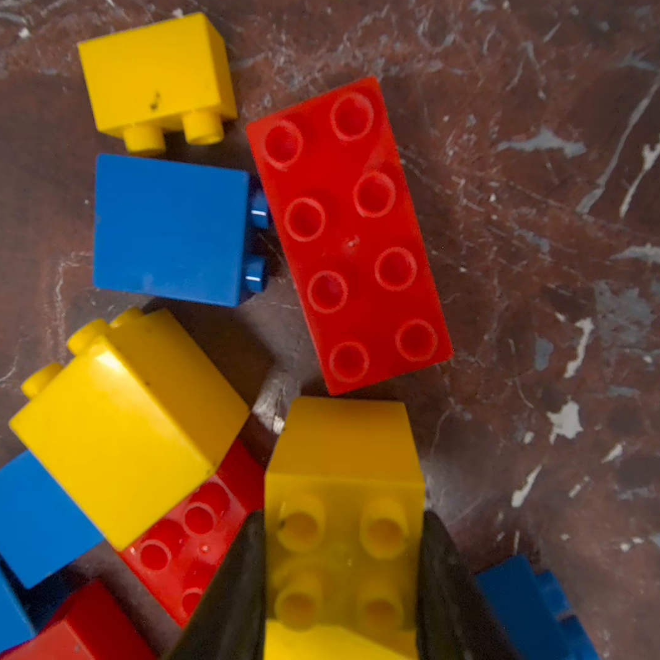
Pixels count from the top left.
<question>Suppose the red lego at (323, 148) was accidentally set down in the yellow lego at (128, 422)'s spot. To return it, should it go right or left in this view?
A: right
B: left</question>
<answer>A</answer>
<question>In image pixel coordinates, with x growing rightward, does the blue brick at (178, 215) have a larger x value than the red lego at (323, 148)?
A: no
B: yes</question>
<answer>A</answer>
